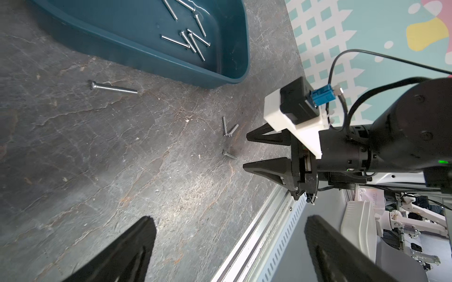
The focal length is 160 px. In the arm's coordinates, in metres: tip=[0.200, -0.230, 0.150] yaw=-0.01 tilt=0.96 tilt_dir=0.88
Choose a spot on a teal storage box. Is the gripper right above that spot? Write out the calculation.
Teal storage box: pixel (146, 56)
Going straight down, the gripper lands at: (154, 199)
Error right in the picture: about -0.039 m
Error up in the picture: about 0.132 m
Picture right, in the arm's axes = (cos(yaw), sin(yaw)) = (cos(-0.01), sin(-0.01)) = (1.000, -0.010)
Picture up, in the arm's axes = (-sin(yaw), cos(yaw)) = (0.010, 1.000)
Move = error right * picture right + error up * picture up = -0.039 * (1.000, -0.010) + 0.132 * (0.010, 1.000) = (-0.038, 0.132) m
Target = tip + move = (0.200, -0.230) + (-0.038, 0.132) = (0.162, -0.098) m
Distance to move = sqrt((-0.038)^2 + 0.132^2) = 0.137 m
Lined up (within 0.02 m)? 0.137 >= 0.02, so no
